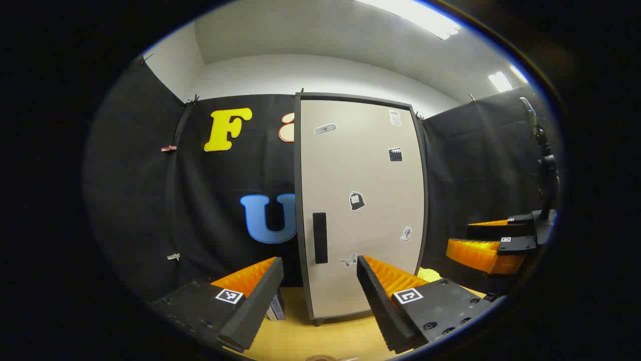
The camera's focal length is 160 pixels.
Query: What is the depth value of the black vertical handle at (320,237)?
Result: approximately 13.3 in
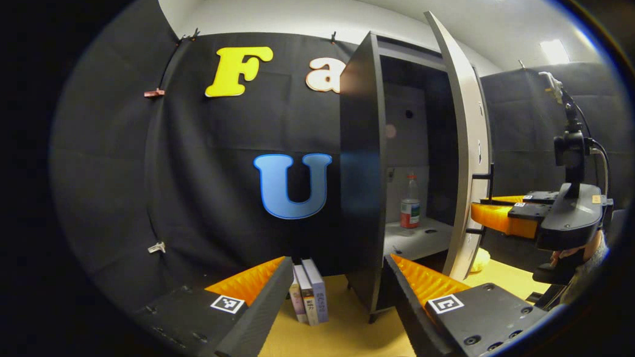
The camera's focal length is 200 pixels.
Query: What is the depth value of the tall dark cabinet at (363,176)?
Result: approximately 18.3 in
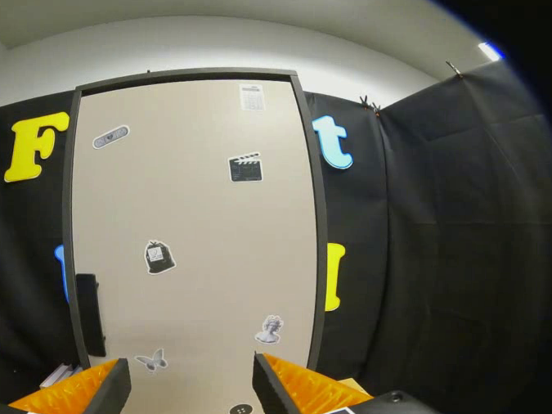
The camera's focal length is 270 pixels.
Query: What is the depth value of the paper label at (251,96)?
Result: approximately 15.1 in
